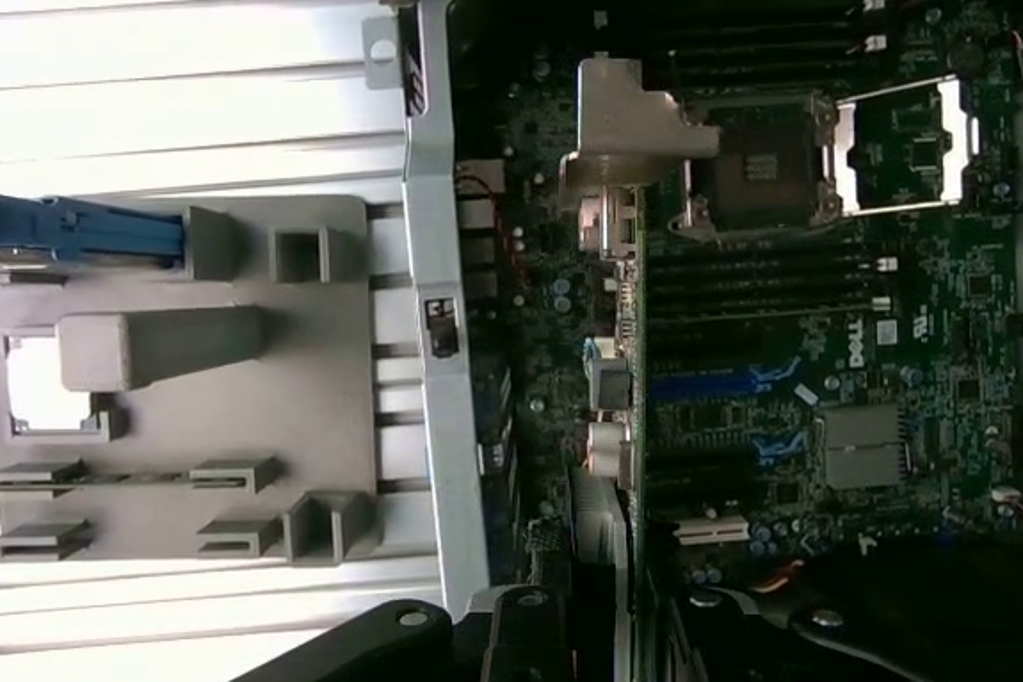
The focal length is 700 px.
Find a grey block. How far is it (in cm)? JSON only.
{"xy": [112, 353], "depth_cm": 25.6}
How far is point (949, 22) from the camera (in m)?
0.377
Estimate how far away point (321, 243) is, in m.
0.356
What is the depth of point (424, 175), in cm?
23.2
